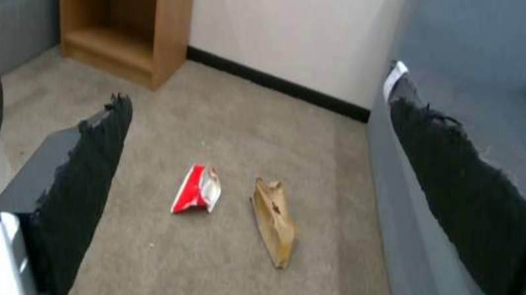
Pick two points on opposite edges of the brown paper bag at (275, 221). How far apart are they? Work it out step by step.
Real size ~ 8.4 cm
Edges: (258, 227), (291, 217)
Size in pixels = sqrt((291 - 258)**2 + (227 - 217)**2) = 34 px
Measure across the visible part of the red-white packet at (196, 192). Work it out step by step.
Real size ~ 10.0 cm
Edges: (180, 185), (217, 202)
Size in pixels = sqrt((217 - 180)**2 + (202 - 185)**2) = 41 px
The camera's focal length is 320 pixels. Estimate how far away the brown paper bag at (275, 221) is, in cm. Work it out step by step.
Distance from the camera = focal length * real size / size in pixels = 320 * 8.4 / 34 = 79.1 cm
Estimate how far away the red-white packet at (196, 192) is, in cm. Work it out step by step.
Distance from the camera = focal length * real size / size in pixels = 320 * 10.0 / 41 = 78.0 cm
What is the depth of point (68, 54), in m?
1.245
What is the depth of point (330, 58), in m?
1.327
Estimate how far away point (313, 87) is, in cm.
138.0
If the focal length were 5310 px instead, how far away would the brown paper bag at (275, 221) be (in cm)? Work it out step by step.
Distance from the camera = focal length * real size / size in pixels = 5310 * 8.4 / 34 = 1311.9 cm
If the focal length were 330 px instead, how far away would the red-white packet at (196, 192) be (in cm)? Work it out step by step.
Distance from the camera = focal length * real size / size in pixels = 330 * 10.0 / 41 = 80.5 cm
